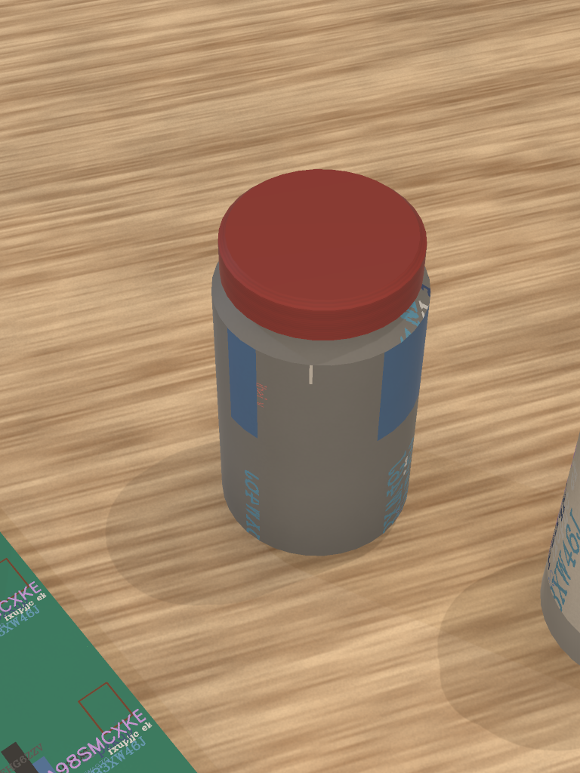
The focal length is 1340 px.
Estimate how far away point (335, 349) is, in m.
0.354
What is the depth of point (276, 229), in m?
0.360
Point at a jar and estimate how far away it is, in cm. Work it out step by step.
Location: (319, 358)
Edges: (215, 362), (422, 362)
Span in pixels = 422 - 215 = 207 px
Real span ≈ 5.9 cm
Depth = focal length · real span / span in pixels = 1340 · 5.9 / 207 = 38.2 cm
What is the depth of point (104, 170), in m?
0.554
